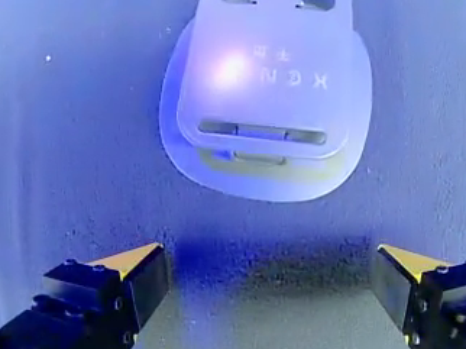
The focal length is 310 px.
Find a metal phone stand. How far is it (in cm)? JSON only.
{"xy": [267, 77], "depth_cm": 10.0}
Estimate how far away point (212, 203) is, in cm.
11.3
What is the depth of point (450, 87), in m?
0.119
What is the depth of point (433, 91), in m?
0.119
